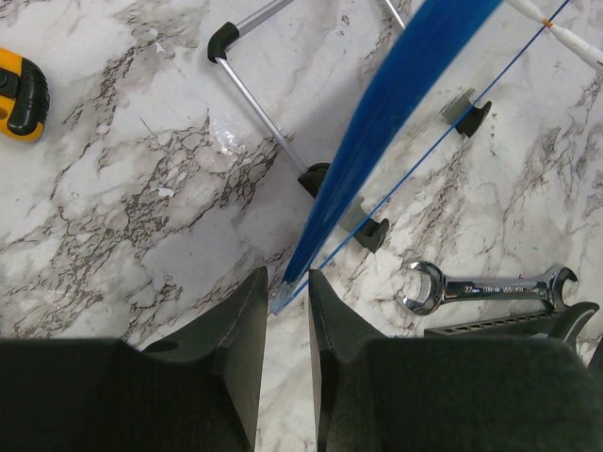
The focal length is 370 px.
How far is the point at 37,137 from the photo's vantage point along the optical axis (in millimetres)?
181

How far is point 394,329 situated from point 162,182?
0.636 ft

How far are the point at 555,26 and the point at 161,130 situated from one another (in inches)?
10.87

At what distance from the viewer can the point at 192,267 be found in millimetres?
218

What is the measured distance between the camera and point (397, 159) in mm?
287

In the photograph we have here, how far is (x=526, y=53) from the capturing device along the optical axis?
1.191ft

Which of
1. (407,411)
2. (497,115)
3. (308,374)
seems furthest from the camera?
(497,115)

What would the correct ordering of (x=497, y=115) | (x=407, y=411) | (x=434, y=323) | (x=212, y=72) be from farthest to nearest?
(x=497, y=115), (x=434, y=323), (x=212, y=72), (x=407, y=411)

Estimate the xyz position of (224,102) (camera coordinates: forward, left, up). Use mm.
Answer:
(230, 50, 80)

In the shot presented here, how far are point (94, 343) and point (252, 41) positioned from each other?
245mm

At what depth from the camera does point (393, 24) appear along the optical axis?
11.41 inches

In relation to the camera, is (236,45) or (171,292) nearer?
(171,292)

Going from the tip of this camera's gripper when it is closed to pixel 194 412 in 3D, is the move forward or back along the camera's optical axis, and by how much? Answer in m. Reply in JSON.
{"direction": "back", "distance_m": 0.092}

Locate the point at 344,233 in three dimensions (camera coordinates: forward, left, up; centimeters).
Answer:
(26.0, -2.8, -0.2)

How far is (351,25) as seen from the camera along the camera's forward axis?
273 mm

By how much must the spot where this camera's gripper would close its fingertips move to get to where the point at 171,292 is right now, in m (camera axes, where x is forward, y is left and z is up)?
(0.064, 0.070, -0.017)

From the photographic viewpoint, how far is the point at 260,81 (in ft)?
0.79

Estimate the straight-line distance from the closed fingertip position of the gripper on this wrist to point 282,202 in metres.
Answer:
0.10

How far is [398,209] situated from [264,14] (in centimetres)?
16.7

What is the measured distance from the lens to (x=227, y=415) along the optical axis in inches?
2.90

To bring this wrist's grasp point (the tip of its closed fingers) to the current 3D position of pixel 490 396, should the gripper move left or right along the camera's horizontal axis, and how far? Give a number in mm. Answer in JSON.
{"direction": "right", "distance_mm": 23}

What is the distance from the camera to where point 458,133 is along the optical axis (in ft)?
1.04

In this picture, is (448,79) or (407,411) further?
(448,79)

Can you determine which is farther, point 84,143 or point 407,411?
point 84,143

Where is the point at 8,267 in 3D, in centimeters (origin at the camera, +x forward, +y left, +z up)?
(18.2, 14.8, -1.9)

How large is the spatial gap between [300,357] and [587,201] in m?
0.36

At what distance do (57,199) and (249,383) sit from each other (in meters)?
0.16
